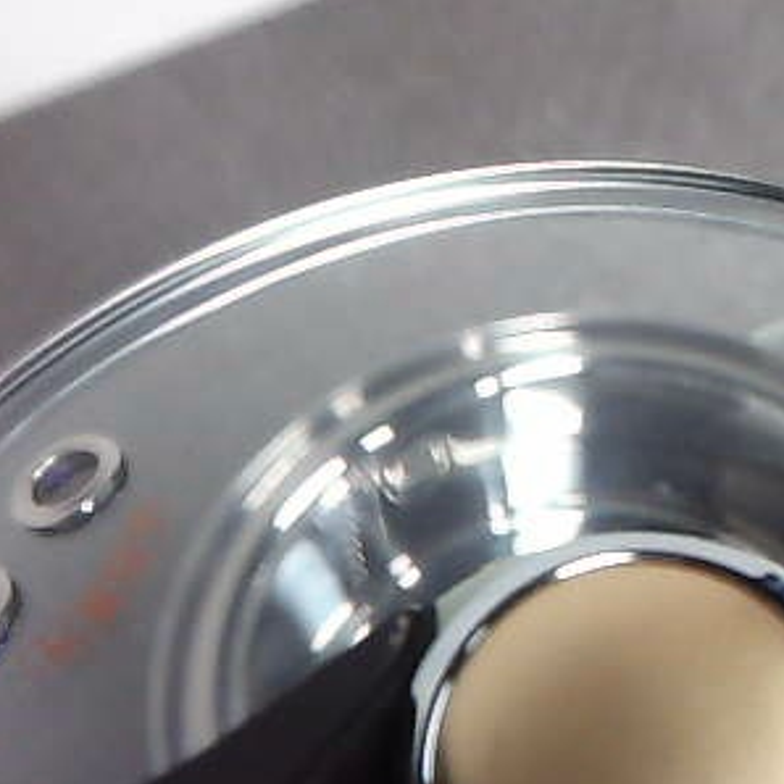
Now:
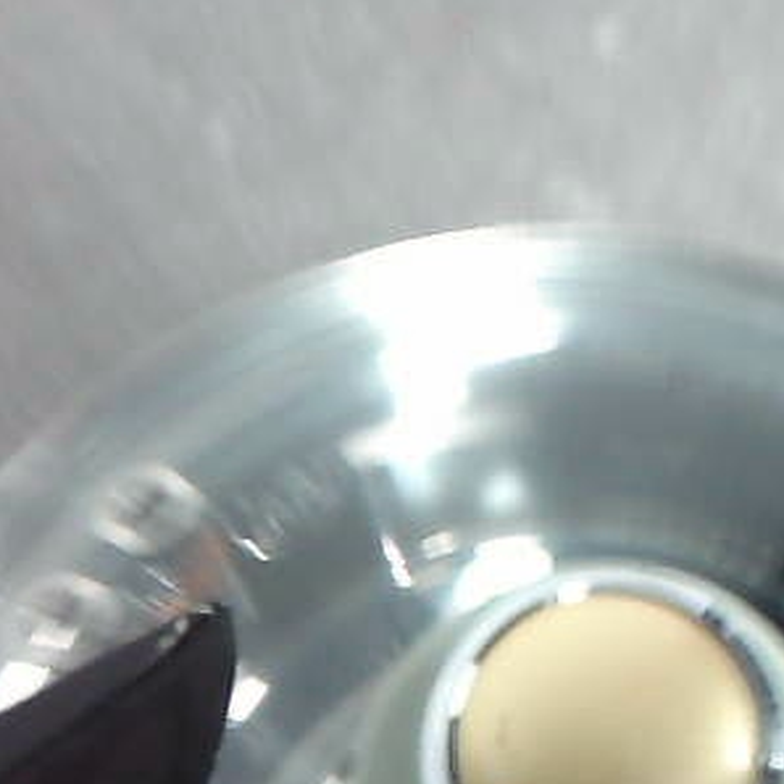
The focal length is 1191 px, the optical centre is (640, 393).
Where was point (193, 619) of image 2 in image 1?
on the gripper
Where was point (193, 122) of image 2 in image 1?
hidden
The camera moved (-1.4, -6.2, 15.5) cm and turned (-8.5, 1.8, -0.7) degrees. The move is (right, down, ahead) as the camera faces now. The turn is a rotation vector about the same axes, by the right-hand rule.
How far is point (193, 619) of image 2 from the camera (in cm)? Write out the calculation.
Match in image 1: it moves with the camera, so can't triangulate
Depth by eye: about 12.3 cm
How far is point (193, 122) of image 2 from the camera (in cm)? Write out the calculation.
Match in image 1: hidden, so can't triangulate
Depth by eye: about 45.5 cm
